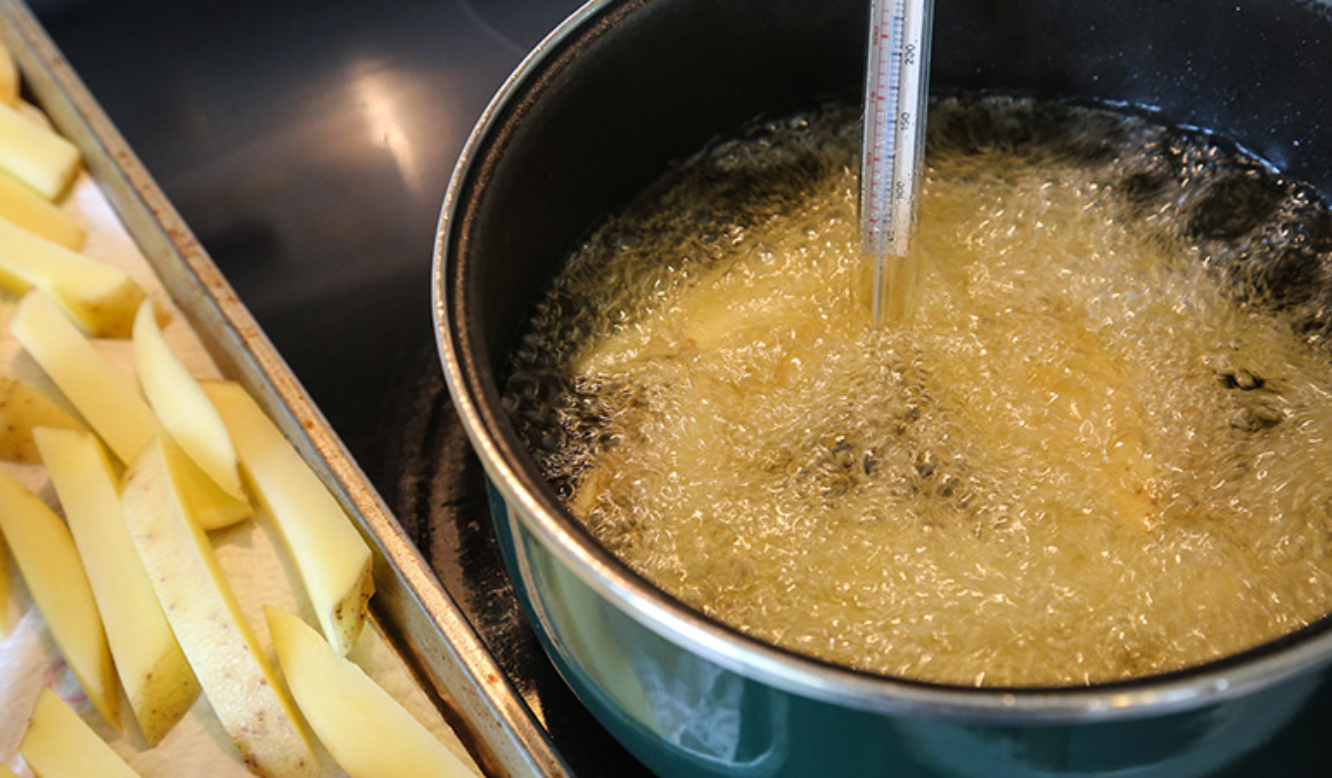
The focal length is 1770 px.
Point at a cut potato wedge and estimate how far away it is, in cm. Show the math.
Location: (118, 581)
Edges: (63, 429), (170, 726)
Span in the image = √((170 - 63)² + (726 - 429)²) = 316 px
Actual span ≈ 7.5 cm
Depth = focal length · actual span / span in the image = 1770 · 7.5 / 316 = 42.0 cm
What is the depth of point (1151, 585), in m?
0.36
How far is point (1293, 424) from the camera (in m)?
0.38
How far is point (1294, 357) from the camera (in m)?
0.39
